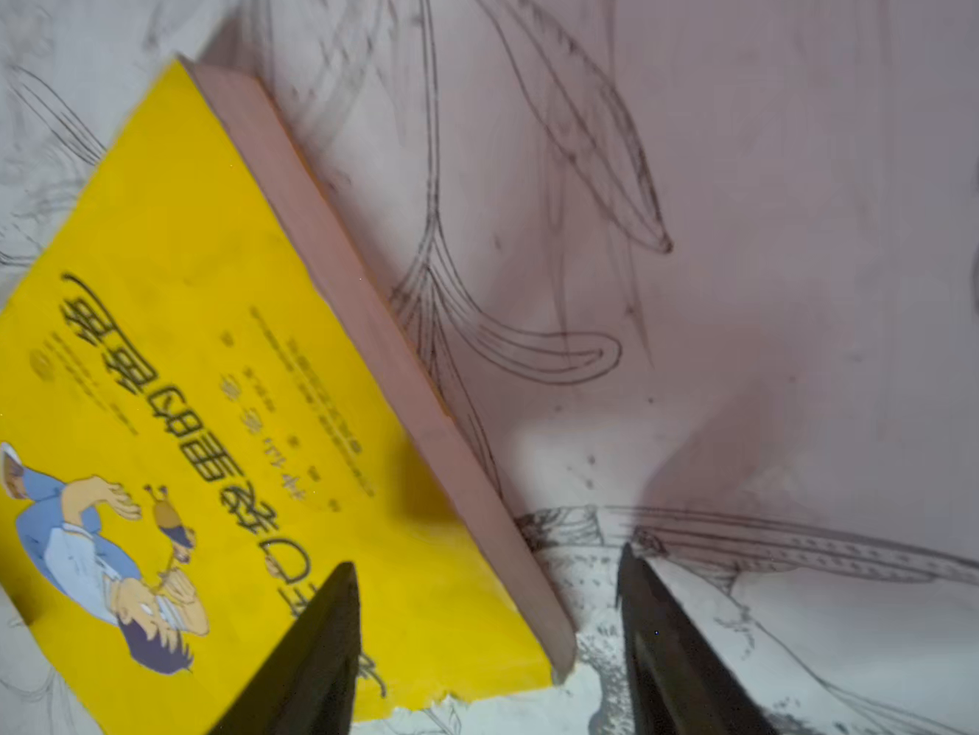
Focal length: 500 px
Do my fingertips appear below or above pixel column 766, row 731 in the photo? above
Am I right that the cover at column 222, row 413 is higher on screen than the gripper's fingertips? yes
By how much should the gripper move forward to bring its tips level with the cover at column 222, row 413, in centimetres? 3.6
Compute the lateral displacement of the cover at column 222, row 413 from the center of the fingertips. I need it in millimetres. left by 63
